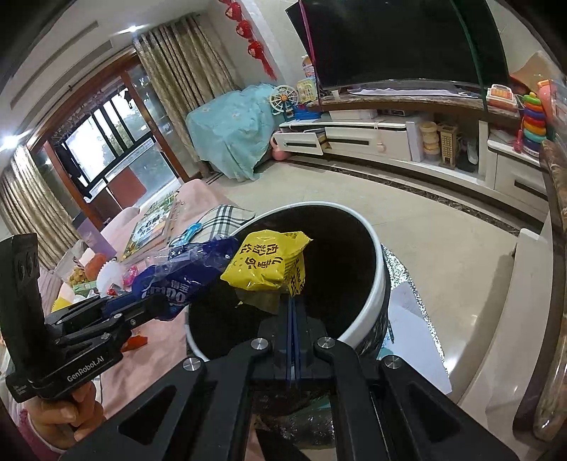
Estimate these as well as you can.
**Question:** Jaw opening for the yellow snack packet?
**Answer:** about 4.7 cm

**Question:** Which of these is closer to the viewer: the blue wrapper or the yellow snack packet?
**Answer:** the yellow snack packet

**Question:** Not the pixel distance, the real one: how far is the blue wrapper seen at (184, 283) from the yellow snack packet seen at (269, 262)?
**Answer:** about 8.0 cm

